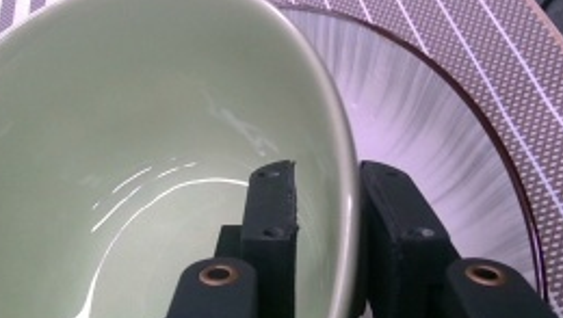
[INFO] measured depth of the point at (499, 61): 15.7 centimeters
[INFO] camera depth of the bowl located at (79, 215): 16.9 centimeters
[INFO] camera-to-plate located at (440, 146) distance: 12.7 centimeters
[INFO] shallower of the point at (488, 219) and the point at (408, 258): The point at (408, 258)
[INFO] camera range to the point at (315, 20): 15.1 centimeters
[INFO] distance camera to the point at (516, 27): 16.0 centimeters
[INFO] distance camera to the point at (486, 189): 11.2 centimeters
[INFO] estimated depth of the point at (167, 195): 17.2 centimeters
